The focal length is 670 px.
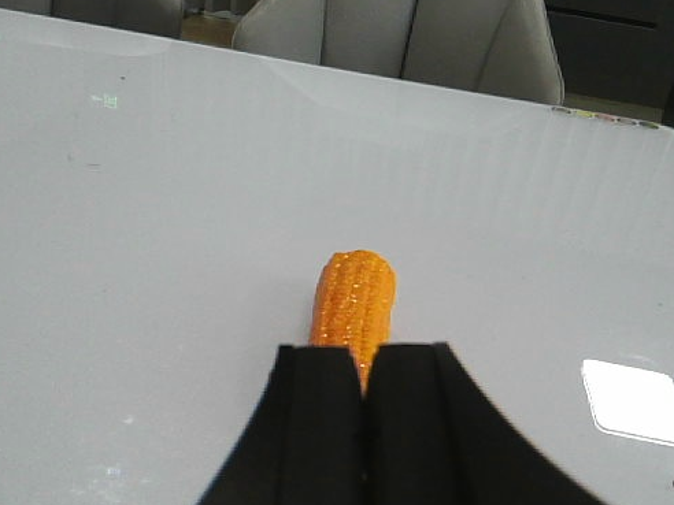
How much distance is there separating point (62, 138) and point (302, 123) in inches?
9.05

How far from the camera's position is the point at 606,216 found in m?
0.60

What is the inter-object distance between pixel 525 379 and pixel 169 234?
0.839 feet

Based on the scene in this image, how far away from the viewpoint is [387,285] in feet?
1.28

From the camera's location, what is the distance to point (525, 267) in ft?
1.66

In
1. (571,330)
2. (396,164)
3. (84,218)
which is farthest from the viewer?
(396,164)

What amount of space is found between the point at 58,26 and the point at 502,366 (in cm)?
73.2

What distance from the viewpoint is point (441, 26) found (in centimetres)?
99.4

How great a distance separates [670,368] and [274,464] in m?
0.41

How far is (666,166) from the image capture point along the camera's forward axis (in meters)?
0.74

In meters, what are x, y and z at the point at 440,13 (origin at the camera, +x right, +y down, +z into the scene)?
(0.155, -0.360, 0.994)

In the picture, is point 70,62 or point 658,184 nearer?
point 658,184

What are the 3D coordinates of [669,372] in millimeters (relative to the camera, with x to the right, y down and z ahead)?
(206, 74, 421)

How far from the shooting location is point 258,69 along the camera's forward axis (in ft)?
2.71

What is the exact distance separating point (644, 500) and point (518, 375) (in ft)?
0.30

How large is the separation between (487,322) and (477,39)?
25.60 inches

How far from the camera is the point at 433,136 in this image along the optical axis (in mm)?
719

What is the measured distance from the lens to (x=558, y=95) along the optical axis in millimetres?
906

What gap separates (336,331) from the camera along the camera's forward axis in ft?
1.14

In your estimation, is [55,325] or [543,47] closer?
[55,325]

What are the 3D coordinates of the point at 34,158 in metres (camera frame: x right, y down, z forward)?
(-0.240, -0.076, 0.544)

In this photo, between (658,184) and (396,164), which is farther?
(658,184)

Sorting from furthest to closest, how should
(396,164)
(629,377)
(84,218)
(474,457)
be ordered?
(396,164) > (84,218) > (629,377) > (474,457)
